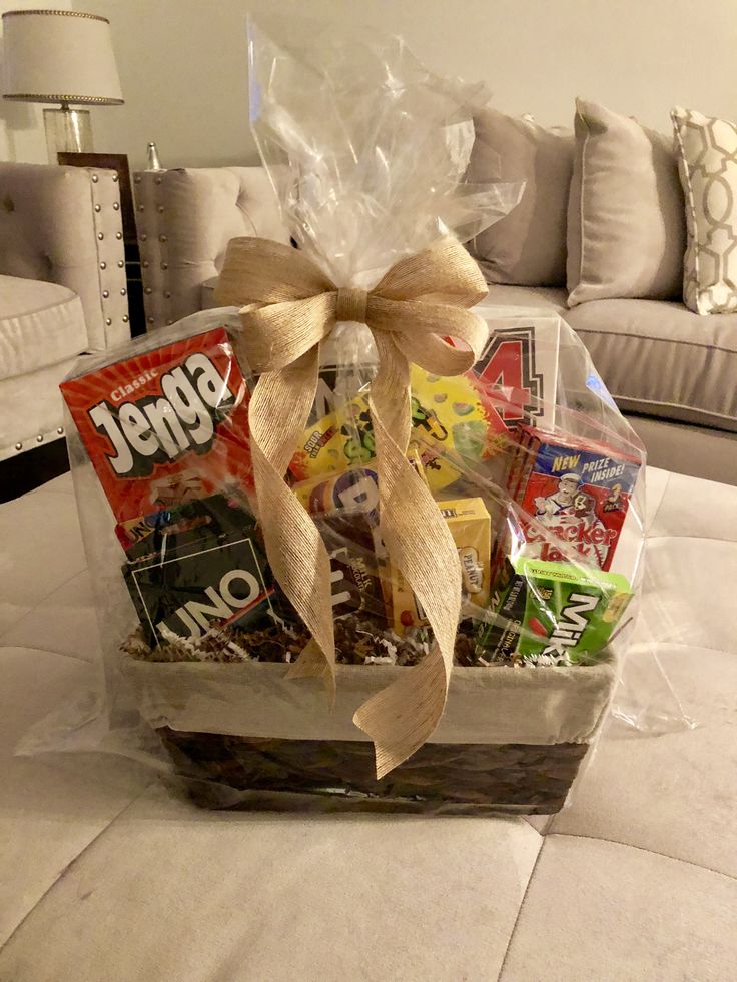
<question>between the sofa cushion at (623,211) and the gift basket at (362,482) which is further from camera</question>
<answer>My answer is the sofa cushion.</answer>
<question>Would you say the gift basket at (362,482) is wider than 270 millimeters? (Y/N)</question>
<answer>Y</answer>
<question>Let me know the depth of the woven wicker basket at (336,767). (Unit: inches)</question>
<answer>It's 31.1 inches away.</answer>
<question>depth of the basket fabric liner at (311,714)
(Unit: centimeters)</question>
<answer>Somewhere near 76.0 centimeters.</answer>
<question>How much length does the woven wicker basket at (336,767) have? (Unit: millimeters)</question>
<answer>Roughly 332 millimeters.</answer>
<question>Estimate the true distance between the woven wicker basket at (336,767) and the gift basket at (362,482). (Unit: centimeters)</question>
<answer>Around 21.8 centimeters, point to point.</answer>
